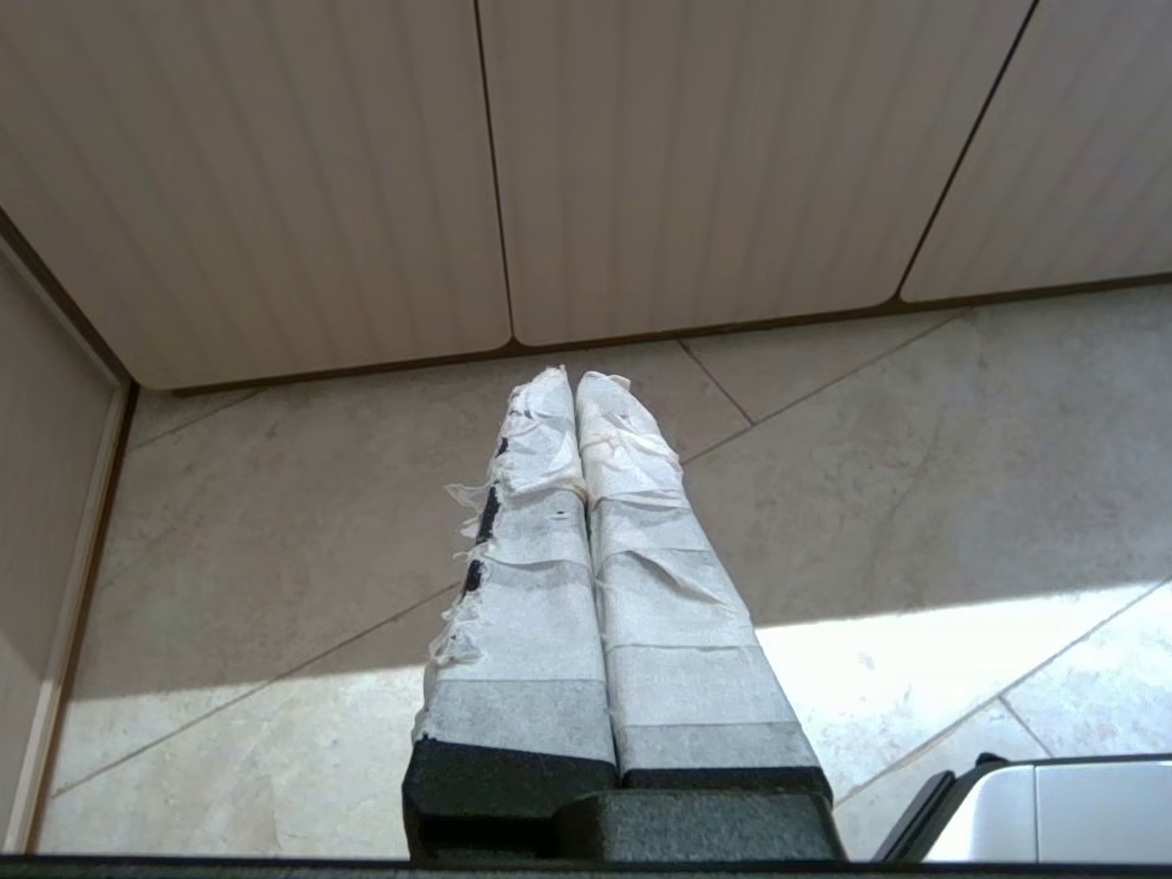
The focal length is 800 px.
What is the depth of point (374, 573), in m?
0.81
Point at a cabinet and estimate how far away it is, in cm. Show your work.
Location: (702, 160)
Edge pixels: (497, 172), (949, 172)
Apparent size = 949 - 497 = 452 px
Physical size ~ 42.0 cm
Depth = focal length * physical size / apparent size = 800 * 42.0 / 452 = 74.3 cm
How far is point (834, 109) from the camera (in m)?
0.66
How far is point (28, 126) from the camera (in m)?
0.60
